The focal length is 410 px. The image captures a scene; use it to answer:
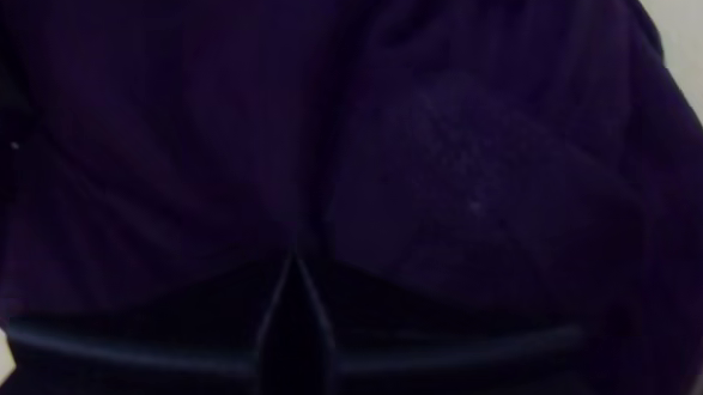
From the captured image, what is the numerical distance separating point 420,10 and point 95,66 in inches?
5.24

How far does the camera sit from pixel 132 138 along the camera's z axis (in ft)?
0.453

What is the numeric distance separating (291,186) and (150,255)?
5.8cm

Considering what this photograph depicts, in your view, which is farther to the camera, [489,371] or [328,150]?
[328,150]

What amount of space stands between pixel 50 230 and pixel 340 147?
123 mm

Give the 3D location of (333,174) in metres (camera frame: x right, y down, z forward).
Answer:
(-0.006, -0.007, 0.132)

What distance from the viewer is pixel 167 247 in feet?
0.444

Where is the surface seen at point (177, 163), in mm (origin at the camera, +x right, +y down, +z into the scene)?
(-62, -12, 139)

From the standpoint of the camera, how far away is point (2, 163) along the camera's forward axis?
0.137 metres

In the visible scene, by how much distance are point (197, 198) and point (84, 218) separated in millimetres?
50

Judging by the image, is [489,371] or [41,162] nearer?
[489,371]

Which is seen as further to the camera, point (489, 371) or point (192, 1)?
point (192, 1)

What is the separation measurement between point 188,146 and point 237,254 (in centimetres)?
4.3

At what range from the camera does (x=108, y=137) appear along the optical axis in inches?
5.41

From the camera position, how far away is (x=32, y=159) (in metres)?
0.139

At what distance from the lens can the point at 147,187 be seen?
137 millimetres

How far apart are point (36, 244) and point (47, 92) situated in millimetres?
67

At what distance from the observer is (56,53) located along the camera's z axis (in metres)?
0.137

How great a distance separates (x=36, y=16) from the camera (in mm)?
132

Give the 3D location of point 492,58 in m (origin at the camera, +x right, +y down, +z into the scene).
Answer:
(0.053, -0.050, 0.139)

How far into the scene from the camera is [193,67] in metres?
0.139
